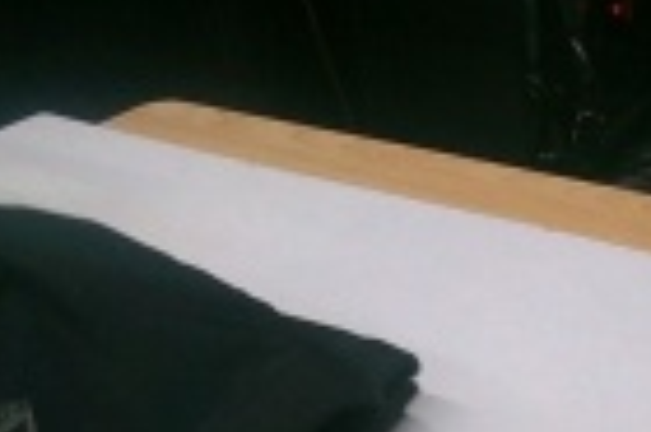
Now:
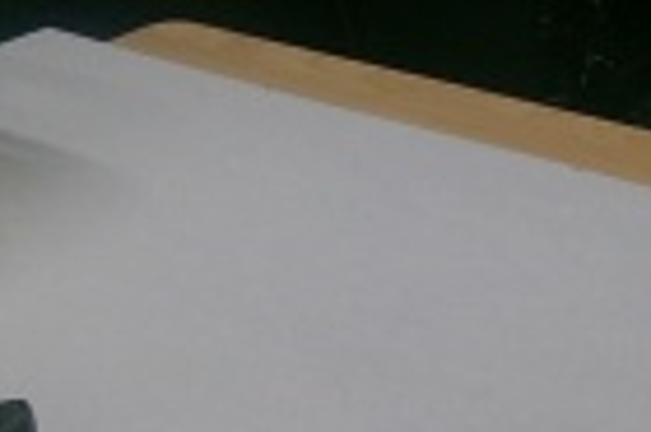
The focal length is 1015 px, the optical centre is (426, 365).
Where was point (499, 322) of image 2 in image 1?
[473, 382]
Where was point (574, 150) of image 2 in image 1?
[548, 212]
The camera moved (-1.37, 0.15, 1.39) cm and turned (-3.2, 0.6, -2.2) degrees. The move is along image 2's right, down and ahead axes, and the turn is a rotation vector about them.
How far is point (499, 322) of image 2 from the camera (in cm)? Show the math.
Match in image 1: (473, 382)
Lens distortion: small
With the camera's turn undone = (473, 382) rotated by (3.2, -0.6, 2.2) degrees = (463, 327)
Disparity in x = 463 - 499 = -36 px
Pixels from centre = 463 - 426 = 37 px
Depth = (focal length · move right - pixels from centre · move ahead) / disparity = (1015 · (-1.37) - 37 · 1.39) / (-36) = (-1390.55 - 51.43) / (-36) = -1441.98 / (-36) = 40.1 cm
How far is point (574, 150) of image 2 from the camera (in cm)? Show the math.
Match in image 1: (548, 212)
Lens distortion: small
With the camera's turn undone = (548, 212) rotated by (3.2, -0.6, 2.2) degrees = (545, 158)
Disparity in x = 545 - 574 = -29 px
Pixels from centre = 545 - 426 = 119 px
Depth = (focal length · move right - pixels from centre · move ahead) / disparity = (1015 · (-1.37) - 119 · 1.39) / (-29) = (-1390.55 - 165.41) / (-29) = -1555.96 / (-29) = 53.7 cm
